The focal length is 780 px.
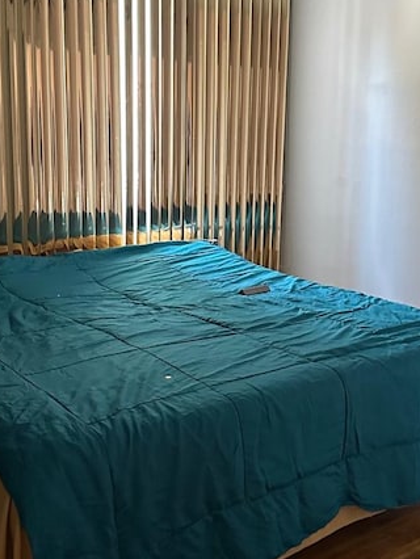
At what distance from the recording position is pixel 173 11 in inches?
167

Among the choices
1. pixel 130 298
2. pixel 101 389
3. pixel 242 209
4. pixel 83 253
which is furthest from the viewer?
pixel 242 209

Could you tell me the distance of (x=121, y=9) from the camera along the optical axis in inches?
160

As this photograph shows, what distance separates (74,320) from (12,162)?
1191mm

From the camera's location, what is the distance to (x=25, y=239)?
12.9ft

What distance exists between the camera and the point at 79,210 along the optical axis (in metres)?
4.06

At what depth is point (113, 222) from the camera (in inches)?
166

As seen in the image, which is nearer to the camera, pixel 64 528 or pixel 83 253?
pixel 64 528

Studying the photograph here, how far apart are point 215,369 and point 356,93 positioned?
2550 mm

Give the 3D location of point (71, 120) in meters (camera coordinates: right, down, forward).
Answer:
(-0.69, -0.80, 3.95)

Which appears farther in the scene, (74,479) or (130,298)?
(130,298)

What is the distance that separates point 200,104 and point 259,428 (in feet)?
8.73

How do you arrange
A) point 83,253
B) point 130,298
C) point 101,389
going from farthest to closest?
point 83,253 → point 130,298 → point 101,389

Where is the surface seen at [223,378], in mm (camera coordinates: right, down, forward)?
(42, 296, 2330)

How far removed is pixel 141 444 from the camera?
1990 mm

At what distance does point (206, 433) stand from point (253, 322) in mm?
890

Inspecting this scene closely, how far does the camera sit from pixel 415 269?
4.18m

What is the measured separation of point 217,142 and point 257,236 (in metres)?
0.68

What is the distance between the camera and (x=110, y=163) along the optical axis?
13.6ft

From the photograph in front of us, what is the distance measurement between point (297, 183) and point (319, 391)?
2732 mm

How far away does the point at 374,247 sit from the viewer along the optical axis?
14.4 feet

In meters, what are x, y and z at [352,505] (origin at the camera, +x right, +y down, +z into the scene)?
(0.46, 0.73, 2.49)

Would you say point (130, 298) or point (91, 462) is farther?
point (130, 298)
